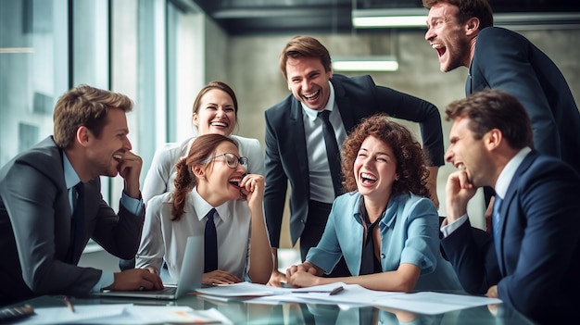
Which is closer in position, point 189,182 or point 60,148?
point 60,148

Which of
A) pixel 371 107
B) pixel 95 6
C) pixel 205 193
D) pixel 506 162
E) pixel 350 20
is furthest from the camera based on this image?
pixel 350 20

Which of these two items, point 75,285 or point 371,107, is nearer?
point 75,285

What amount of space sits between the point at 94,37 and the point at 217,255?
3.76 m

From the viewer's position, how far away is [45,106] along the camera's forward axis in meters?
5.04

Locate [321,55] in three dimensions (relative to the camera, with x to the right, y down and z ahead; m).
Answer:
(0.16, -0.53, 3.36)

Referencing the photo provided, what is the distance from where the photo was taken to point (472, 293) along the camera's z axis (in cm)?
214

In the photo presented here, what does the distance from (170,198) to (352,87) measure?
4.24 ft

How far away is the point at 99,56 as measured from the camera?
599 cm

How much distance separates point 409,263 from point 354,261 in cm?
38

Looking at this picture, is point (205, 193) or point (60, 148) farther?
point (205, 193)

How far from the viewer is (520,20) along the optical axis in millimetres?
8078

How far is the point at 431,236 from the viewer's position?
2477mm

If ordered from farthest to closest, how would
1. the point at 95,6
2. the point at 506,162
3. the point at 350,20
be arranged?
the point at 350,20 → the point at 95,6 → the point at 506,162

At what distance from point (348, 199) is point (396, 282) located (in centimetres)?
62

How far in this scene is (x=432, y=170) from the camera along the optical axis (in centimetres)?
351

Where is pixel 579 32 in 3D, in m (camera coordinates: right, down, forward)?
(4.11, -1.84, 9.61)

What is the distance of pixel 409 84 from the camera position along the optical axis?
9953 mm

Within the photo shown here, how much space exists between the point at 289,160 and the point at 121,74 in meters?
3.46

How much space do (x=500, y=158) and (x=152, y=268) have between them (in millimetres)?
1288

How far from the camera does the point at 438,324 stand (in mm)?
1635

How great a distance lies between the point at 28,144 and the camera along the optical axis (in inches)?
187

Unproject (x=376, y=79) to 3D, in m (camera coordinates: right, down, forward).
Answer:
(1.28, -1.23, 10.01)
